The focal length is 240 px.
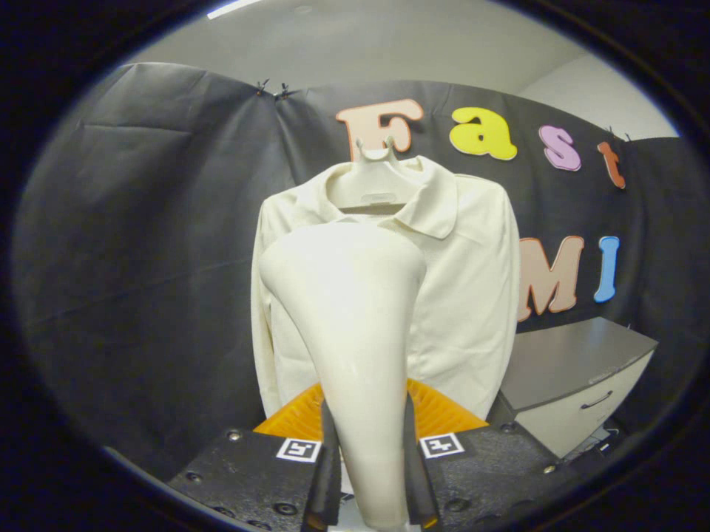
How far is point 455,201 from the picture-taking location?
0.306 metres

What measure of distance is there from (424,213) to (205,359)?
0.540 metres

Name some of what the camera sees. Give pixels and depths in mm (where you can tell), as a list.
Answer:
- low cabinet [577, 376]
- light plastic hanger [376, 182]
- shirt [461, 295]: 300 mm
- garment steamer [350, 332]
- dark cloth wall [151, 259]

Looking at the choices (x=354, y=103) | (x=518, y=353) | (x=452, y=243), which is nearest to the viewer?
(x=452, y=243)

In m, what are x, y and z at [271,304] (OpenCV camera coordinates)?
(-0.131, 0.068, 0.361)

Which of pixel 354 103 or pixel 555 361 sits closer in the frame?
pixel 555 361

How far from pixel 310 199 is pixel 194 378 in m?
0.490

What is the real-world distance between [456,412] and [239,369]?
0.553 m

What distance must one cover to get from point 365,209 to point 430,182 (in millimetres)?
102

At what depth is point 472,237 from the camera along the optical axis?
11.73 inches

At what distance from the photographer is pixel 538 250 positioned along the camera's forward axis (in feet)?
1.982

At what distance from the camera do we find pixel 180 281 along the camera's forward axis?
403mm

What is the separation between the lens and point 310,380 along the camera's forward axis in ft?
1.121

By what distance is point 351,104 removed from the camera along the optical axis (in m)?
0.663

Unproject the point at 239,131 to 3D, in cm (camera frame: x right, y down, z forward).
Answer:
(-34.7, -45.5, 54.3)

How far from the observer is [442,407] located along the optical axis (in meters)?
0.086

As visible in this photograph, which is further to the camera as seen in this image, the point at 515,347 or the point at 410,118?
the point at 410,118

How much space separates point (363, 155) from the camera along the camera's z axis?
341 mm
